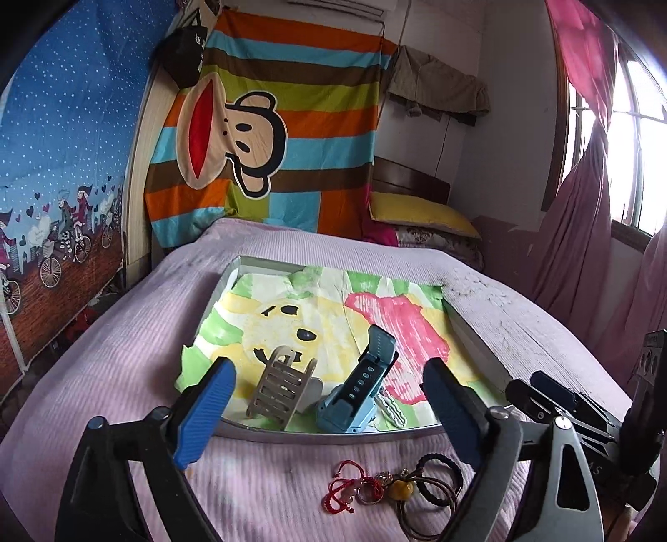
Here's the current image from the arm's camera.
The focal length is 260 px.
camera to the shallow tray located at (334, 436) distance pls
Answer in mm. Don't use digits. One hundred fifty-six millimetres.
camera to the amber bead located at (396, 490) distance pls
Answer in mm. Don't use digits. One hundred forty-eight millimetres.
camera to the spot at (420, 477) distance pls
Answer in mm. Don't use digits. One hundred fifty-nine millimetres.
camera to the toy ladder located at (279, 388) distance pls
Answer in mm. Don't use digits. One hundred sixty millimetres.
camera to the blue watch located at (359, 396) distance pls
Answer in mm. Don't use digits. One hundred seventy millimetres.
